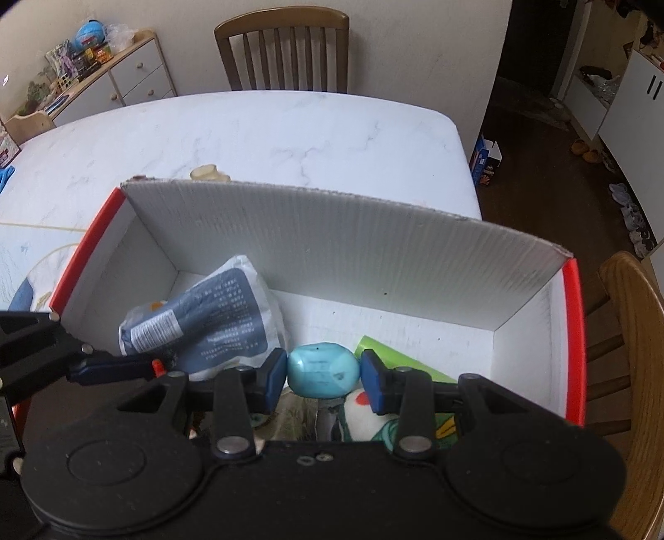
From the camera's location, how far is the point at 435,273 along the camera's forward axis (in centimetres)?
17.7

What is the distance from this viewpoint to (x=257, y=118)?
37.4 centimetres

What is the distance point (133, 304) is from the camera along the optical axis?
20.3cm

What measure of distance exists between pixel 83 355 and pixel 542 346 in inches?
9.66

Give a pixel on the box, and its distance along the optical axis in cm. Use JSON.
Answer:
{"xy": [332, 232], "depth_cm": 16.9}

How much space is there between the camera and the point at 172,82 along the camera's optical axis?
101.6 centimetres

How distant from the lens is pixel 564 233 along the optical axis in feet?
3.87

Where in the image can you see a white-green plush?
(365, 419)

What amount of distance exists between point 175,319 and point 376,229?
0.12m

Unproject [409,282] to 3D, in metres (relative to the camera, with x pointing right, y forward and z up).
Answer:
(0.053, 0.192, 0.001)

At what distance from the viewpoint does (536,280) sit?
0.492 feet

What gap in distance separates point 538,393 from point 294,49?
3.754 ft

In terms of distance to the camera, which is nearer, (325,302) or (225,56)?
(325,302)

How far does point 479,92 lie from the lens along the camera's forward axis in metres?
0.89

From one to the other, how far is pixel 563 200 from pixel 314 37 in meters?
1.48

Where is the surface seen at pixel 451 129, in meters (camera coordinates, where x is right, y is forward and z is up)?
(0.164, 0.347, 0.202)

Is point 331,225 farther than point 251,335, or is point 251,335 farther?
point 251,335

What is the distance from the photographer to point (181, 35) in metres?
0.81
